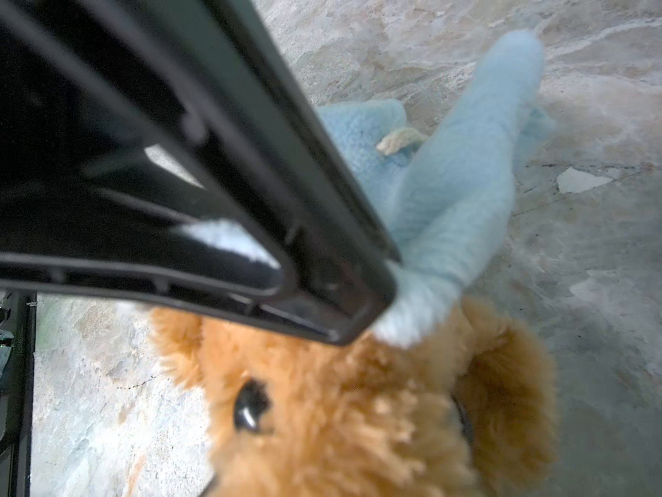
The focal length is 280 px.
[INFO] 3D distance between point (629, 458) and point (560, 178): 4.6 inches
[INFO] measured depth of point (560, 178): 5.9 inches
[INFO] camera-nearest of point (552, 469) and point (567, 24): point (552, 469)
[INFO] line length point (552, 469) to point (359, 58): 11.8 inches
[INFO] closest to lens, point (564, 118) or point (359, 58): point (564, 118)
[INFO] point (606, 454) observed depth: 4.2 inches
